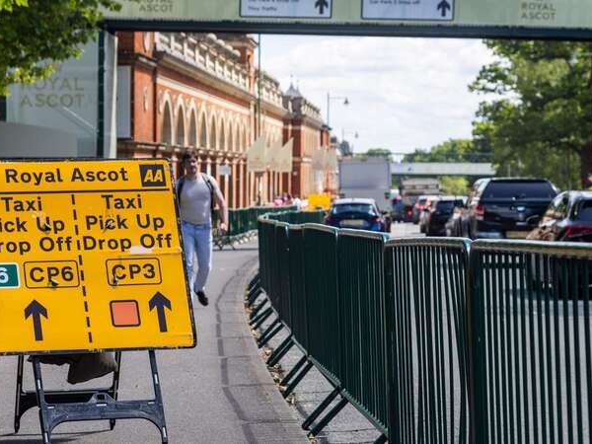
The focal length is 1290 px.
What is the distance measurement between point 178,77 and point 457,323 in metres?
50.7

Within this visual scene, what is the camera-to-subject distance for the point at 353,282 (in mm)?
7318

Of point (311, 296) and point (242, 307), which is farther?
point (242, 307)

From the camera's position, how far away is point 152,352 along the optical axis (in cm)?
691

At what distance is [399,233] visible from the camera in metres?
60.7

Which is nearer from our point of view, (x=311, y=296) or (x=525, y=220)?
(x=311, y=296)

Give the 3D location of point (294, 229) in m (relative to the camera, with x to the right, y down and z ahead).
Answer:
(-0.01, 0.06, 10.59)

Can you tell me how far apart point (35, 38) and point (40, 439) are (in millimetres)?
15554

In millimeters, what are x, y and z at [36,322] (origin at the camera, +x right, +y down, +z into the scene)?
(-1385, 534, 6860)

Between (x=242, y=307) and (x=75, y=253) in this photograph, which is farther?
(x=242, y=307)

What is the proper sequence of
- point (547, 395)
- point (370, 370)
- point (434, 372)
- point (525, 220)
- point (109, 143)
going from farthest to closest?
point (109, 143)
point (525, 220)
point (370, 370)
point (434, 372)
point (547, 395)

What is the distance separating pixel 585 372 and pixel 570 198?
610 inches

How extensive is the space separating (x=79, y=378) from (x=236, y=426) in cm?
98

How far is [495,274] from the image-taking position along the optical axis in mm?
4430

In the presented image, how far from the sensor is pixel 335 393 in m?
7.67

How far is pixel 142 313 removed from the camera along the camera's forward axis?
274 inches

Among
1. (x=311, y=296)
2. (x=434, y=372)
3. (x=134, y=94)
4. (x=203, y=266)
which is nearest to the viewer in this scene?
(x=434, y=372)

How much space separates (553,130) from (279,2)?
34234mm

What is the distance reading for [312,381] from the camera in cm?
990

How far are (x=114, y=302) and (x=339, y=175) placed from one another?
2139 inches

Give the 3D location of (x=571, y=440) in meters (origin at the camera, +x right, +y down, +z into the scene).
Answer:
(0.79, 0.63, 3.70)

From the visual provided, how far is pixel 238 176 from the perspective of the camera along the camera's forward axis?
7767 cm

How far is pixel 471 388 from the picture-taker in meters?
4.75
